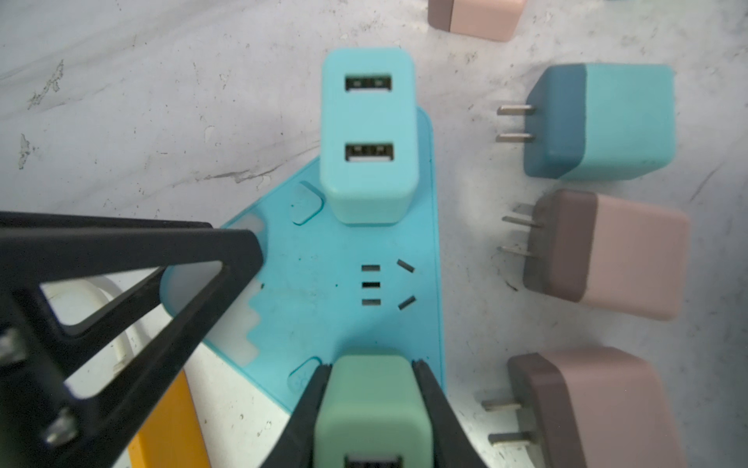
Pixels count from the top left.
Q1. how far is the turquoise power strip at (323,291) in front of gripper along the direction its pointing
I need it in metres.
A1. 0.021

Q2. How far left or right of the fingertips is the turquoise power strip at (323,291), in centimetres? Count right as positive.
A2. -1.7

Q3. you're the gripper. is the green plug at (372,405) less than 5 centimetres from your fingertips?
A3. Yes.

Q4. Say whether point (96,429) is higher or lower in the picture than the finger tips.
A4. Lower.

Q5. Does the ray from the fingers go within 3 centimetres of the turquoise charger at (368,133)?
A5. No.

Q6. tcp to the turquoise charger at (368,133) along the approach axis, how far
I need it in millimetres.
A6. 9

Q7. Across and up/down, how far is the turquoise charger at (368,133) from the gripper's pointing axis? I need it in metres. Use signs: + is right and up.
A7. [0.001, 0.077]

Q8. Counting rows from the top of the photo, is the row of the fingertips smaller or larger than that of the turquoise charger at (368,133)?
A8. Larger.

